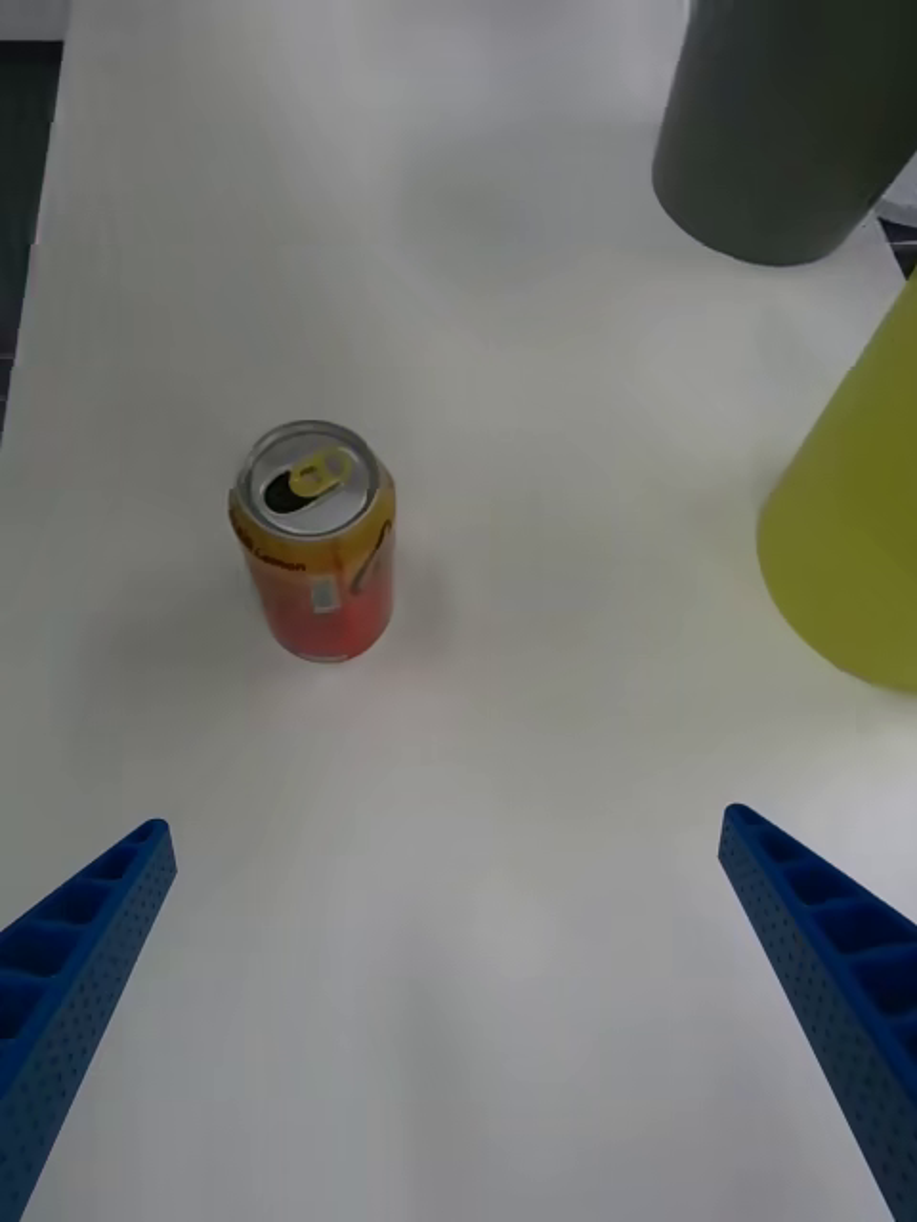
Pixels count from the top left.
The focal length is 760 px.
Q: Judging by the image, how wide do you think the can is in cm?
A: 6.1
